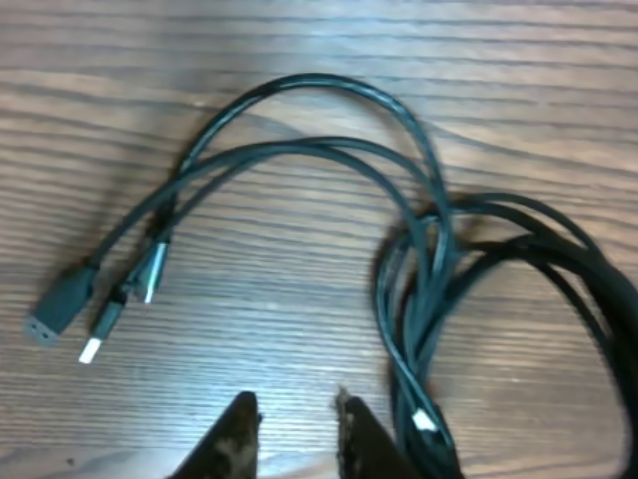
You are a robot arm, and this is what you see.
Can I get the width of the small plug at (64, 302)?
0.6 inches or so.
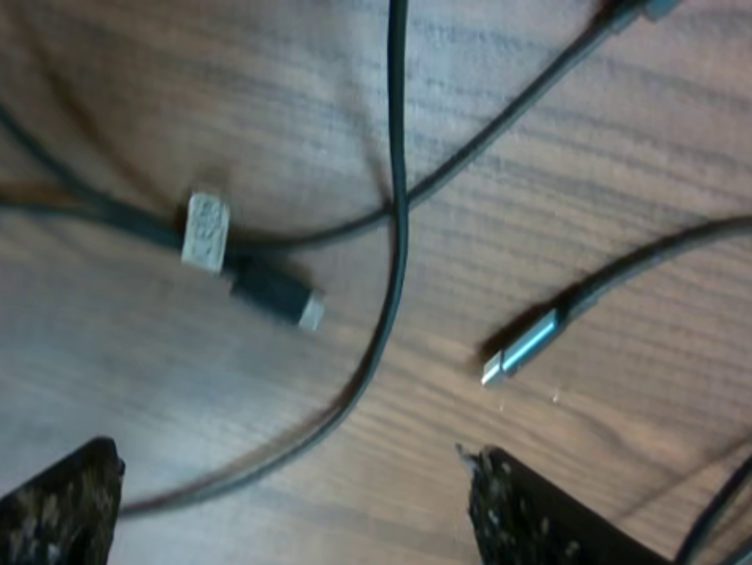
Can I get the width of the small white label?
0.4 inches or so.
